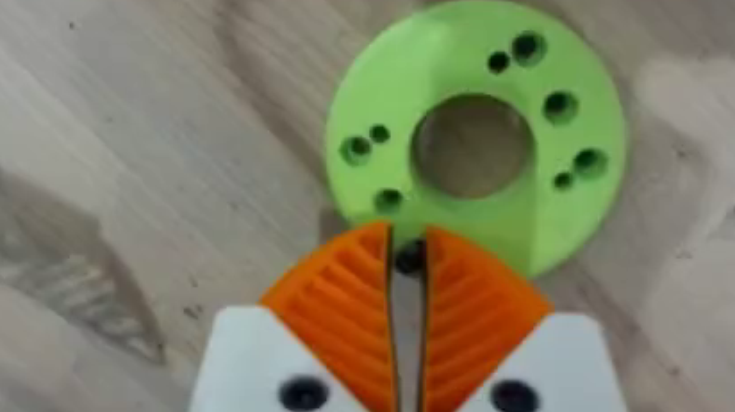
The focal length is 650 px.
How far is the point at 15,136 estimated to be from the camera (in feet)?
0.771

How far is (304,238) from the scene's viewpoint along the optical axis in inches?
9.10

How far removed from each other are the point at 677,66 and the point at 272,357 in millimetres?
149

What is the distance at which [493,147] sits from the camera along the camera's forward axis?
21.1cm

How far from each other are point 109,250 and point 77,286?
21mm

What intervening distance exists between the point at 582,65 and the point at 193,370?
179 mm

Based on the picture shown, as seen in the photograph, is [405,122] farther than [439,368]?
Yes

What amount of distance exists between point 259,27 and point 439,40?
62 millimetres

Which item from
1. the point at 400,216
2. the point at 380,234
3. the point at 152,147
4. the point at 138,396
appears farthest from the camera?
the point at 138,396

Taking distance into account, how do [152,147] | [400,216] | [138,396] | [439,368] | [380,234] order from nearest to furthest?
[439,368]
[380,234]
[400,216]
[152,147]
[138,396]

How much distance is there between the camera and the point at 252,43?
215 millimetres

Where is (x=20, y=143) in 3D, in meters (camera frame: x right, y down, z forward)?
(-0.122, -0.022, 0.235)

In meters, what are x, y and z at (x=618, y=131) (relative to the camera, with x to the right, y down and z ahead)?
(0.073, -0.022, 0.188)

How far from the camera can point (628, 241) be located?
21.6 centimetres

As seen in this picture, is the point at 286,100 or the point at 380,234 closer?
the point at 380,234

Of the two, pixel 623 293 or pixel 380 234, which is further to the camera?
pixel 623 293

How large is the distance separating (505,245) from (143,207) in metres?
0.128

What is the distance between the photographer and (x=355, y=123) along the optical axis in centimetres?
19.8

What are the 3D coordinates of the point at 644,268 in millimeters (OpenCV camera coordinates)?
(94, 21, 218)

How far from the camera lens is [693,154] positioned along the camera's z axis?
0.205 meters

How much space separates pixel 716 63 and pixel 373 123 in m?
0.106

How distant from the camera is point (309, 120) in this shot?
0.719 ft

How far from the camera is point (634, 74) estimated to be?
0.201m
